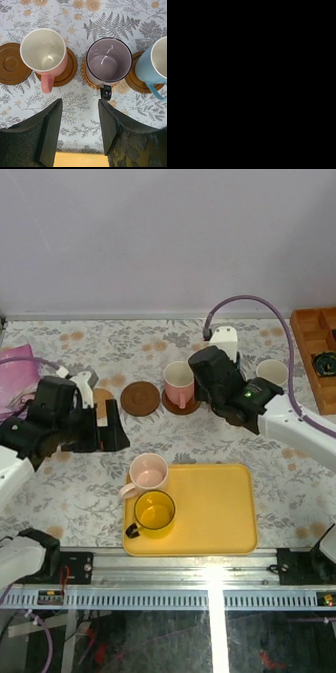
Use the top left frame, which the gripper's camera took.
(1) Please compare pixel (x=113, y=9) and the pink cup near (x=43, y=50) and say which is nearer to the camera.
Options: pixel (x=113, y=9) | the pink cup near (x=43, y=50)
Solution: the pink cup near (x=43, y=50)
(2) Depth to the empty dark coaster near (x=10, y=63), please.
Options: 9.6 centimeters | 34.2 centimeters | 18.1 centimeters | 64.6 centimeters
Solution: 34.2 centimeters
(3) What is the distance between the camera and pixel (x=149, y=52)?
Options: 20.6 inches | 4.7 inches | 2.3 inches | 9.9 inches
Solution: 9.9 inches
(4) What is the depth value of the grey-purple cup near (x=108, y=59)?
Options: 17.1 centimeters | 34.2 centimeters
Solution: 34.2 centimeters
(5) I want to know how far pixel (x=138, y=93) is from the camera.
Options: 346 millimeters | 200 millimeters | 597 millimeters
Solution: 346 millimeters
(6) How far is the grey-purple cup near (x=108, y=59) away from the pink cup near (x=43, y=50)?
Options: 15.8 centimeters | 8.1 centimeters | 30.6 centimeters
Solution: 15.8 centimeters
